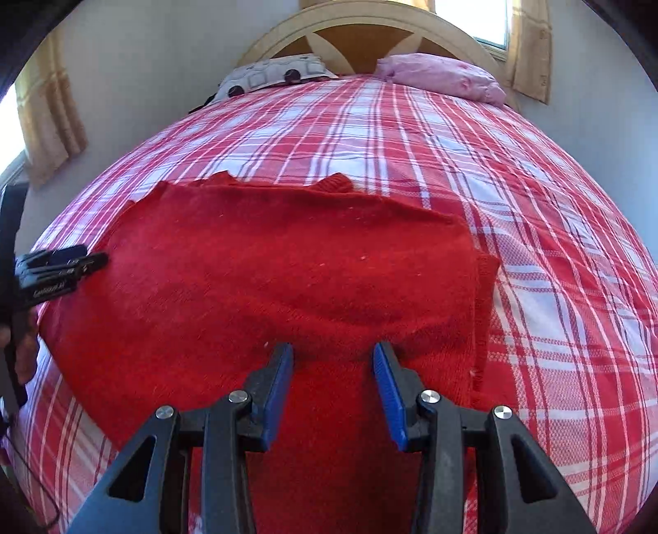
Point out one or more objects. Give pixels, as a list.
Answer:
- headboard [369, 24]

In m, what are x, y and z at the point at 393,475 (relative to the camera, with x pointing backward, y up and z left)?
(-0.085, -0.085, -0.027)

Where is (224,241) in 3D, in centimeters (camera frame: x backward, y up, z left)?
(-18.6, 3.3, 8.5)

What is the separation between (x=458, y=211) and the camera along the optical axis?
0.699ft

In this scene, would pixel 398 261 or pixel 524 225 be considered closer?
pixel 398 261

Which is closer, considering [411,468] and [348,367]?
[411,468]

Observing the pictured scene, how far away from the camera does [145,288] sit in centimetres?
15.6

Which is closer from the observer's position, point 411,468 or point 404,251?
point 411,468

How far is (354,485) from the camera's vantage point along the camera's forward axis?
85 millimetres

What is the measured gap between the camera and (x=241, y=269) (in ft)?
0.536

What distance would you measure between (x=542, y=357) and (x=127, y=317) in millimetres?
292

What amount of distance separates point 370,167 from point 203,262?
0.209 meters

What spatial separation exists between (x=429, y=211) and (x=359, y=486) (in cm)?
19.4

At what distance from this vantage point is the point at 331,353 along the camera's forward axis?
0.123m

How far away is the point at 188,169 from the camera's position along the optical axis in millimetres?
317

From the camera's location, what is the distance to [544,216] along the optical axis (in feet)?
0.712

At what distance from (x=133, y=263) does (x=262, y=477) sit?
203 millimetres

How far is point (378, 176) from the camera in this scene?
25.6 cm
